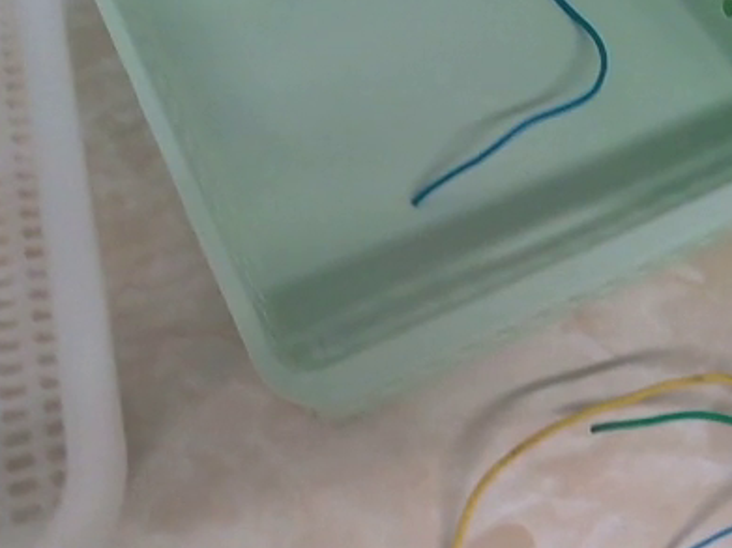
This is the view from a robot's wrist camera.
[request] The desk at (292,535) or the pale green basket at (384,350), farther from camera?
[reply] The desk
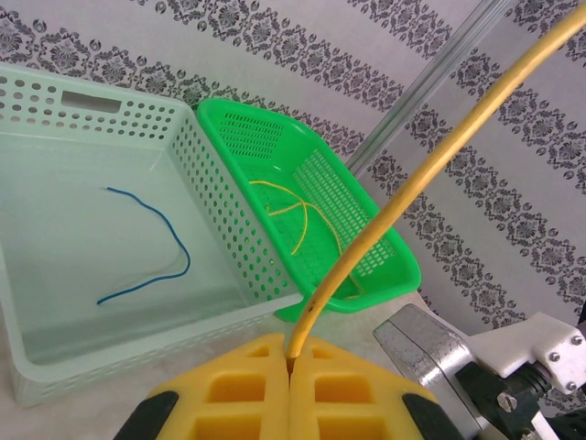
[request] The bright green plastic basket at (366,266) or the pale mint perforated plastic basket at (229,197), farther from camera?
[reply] The bright green plastic basket
